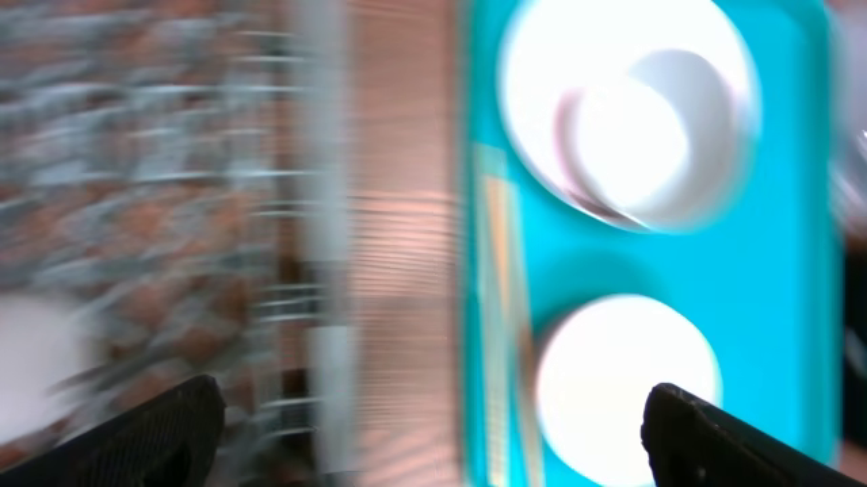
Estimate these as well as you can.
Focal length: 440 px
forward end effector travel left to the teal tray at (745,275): 24 cm.
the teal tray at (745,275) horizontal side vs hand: Right.
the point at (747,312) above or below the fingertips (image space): Above.
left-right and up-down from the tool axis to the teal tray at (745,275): Right: 25 cm, down: 10 cm.
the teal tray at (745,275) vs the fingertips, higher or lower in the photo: Higher.
